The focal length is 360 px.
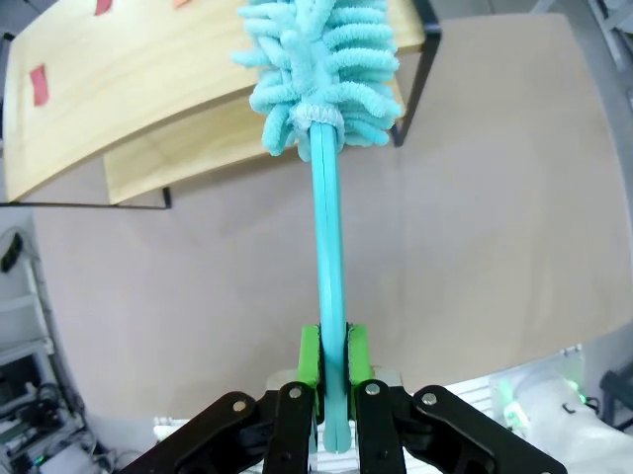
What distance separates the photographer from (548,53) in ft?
1.577

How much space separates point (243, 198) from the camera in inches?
22.43

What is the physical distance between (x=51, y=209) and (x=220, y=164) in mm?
530

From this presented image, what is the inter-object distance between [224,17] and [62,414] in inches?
93.20

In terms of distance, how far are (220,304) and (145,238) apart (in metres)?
0.186

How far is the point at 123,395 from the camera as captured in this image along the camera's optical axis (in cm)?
63.8

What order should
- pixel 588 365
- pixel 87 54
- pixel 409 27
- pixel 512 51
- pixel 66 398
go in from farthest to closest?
pixel 66 398, pixel 588 365, pixel 512 51, pixel 87 54, pixel 409 27

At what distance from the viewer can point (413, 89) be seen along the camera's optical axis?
0.278m

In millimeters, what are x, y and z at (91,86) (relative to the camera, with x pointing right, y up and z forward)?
(-187, 128, 228)

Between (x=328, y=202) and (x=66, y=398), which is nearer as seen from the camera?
(x=328, y=202)

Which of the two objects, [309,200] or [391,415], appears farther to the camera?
[309,200]

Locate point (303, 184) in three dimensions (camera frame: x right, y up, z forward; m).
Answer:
(-0.030, 0.093, 0.555)

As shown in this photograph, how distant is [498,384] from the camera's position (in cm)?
66.9

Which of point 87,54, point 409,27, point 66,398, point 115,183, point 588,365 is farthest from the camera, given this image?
point 66,398

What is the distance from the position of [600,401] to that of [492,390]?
4.386ft

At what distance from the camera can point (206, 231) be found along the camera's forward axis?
582 millimetres

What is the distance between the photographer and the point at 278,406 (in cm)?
9.9

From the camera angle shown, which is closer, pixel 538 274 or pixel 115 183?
pixel 115 183

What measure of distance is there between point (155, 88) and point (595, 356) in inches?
76.48

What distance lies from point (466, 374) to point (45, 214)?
0.911m

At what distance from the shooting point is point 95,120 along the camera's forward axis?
22.9cm

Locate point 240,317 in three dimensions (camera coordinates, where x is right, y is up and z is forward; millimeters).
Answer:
(-137, -123, 584)

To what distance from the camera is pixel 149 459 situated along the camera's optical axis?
0.073 meters
